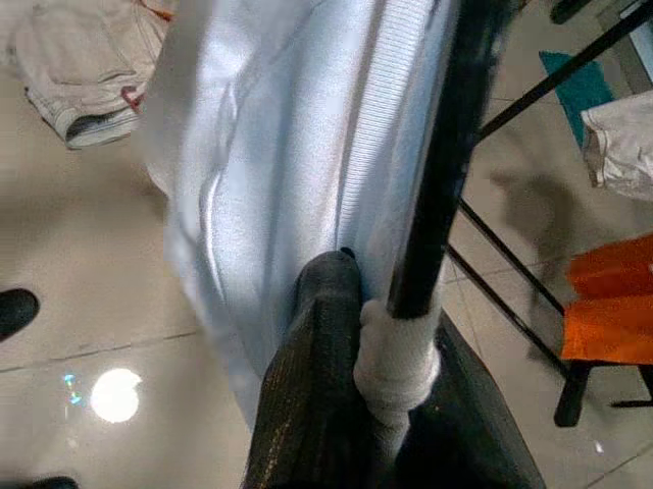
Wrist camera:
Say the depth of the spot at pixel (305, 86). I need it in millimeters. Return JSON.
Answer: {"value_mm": 94}
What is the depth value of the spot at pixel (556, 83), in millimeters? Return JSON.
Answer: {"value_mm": 695}
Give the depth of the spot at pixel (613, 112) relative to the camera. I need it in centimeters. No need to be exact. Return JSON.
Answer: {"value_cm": 75}
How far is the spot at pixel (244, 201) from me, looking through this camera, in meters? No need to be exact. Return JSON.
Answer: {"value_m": 0.11}
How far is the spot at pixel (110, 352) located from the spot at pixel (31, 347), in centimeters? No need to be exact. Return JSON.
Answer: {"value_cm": 11}
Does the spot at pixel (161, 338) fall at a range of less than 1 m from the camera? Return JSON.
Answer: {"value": true}
